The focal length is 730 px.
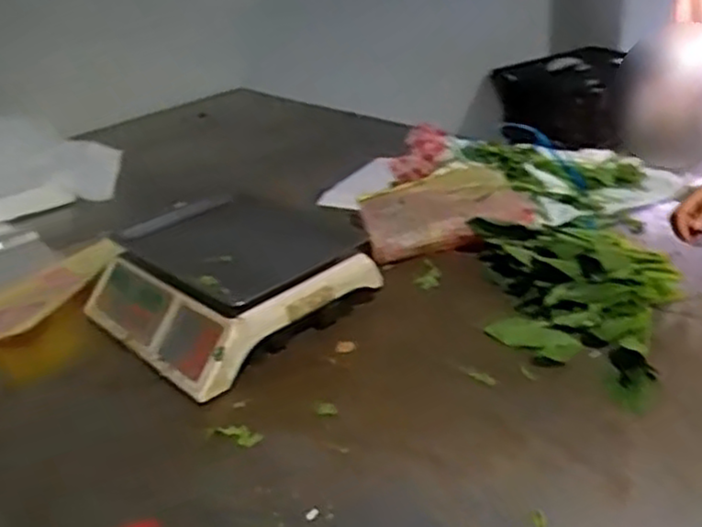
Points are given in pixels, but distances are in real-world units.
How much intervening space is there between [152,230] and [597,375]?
0.751 m

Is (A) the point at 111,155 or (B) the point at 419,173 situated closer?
(B) the point at 419,173

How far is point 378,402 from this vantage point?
0.884m

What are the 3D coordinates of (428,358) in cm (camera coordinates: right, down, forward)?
(10.2, 12.6, 96.3)

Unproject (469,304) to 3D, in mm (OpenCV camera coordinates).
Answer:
(175, 60, 1069)

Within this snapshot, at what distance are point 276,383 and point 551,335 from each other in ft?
1.199

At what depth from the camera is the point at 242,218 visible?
4.040 feet

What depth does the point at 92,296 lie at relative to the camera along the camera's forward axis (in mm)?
1145

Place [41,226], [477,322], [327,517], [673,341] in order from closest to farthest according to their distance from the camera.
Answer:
[327,517], [673,341], [477,322], [41,226]

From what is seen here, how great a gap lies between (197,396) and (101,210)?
0.957 m

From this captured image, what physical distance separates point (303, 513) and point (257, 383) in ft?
0.785

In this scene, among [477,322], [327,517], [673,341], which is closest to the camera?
[327,517]

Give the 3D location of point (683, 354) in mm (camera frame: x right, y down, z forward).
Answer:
(412, 113, 900)

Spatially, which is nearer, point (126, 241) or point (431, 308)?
point (431, 308)

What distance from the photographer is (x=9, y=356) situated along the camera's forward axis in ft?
3.558

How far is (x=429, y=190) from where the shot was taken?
1.355 meters

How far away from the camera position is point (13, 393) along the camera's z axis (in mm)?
998

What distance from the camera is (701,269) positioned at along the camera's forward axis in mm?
1093

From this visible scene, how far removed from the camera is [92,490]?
80.5 centimetres

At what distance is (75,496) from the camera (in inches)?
31.54

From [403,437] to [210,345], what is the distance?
269mm

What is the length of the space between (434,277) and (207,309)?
0.382 metres

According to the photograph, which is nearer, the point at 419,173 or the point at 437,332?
the point at 437,332
